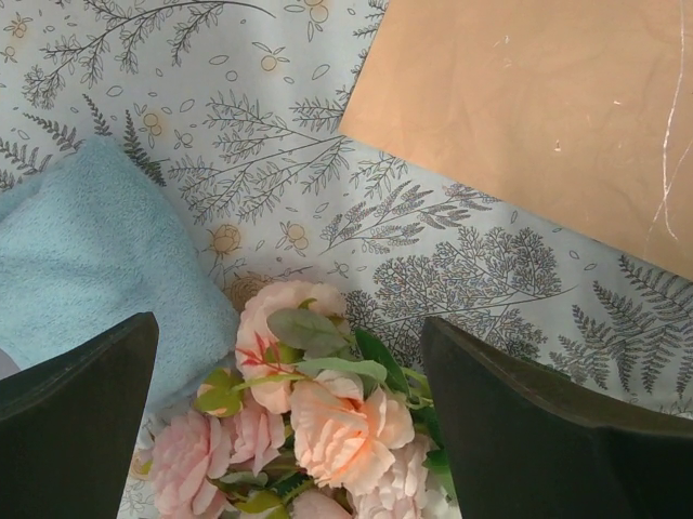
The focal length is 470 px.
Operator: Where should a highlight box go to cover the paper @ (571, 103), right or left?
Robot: right
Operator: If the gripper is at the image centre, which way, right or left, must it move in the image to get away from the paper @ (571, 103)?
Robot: left
